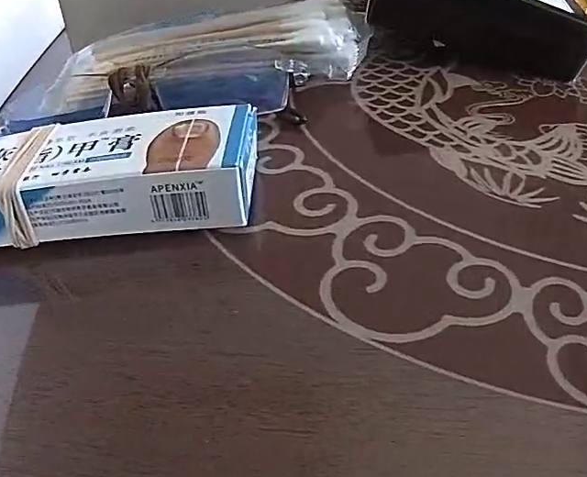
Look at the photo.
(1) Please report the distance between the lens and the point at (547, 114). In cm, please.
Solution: Close to 21.9 cm.
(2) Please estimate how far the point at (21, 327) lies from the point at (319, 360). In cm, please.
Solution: Around 9.2 cm, point to point.
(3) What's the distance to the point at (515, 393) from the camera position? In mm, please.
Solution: Maybe 126 mm.
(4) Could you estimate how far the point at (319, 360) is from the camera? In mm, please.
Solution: The point at (319, 360) sits about 139 mm away.
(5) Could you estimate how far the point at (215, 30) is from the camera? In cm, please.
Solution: 23.9 cm or so.
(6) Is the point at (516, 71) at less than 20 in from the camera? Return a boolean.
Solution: True
